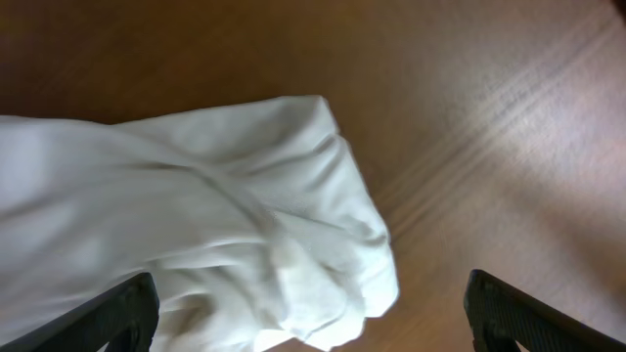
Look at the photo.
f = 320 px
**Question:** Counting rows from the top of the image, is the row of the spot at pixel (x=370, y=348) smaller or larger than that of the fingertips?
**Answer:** Larger.

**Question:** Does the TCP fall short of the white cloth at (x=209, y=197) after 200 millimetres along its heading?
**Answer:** No.

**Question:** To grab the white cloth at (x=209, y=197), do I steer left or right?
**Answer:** Left.

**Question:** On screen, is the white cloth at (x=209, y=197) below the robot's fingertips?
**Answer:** No.

